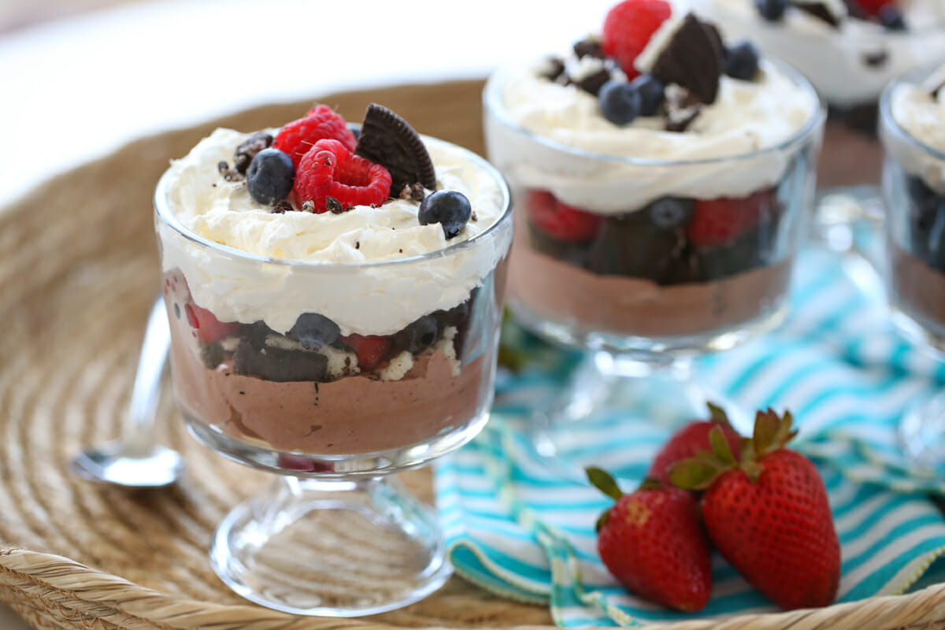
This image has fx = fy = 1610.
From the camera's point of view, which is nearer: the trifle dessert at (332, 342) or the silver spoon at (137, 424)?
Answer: trifle dessert
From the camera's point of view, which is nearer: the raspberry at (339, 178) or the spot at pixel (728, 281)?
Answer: raspberry at (339, 178)
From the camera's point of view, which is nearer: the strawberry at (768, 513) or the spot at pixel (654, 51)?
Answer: strawberry at (768, 513)
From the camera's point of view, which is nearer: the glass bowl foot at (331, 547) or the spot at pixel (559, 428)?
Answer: glass bowl foot at (331, 547)
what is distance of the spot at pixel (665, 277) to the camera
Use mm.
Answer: 455
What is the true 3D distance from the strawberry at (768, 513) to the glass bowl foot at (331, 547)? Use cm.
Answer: 12.3
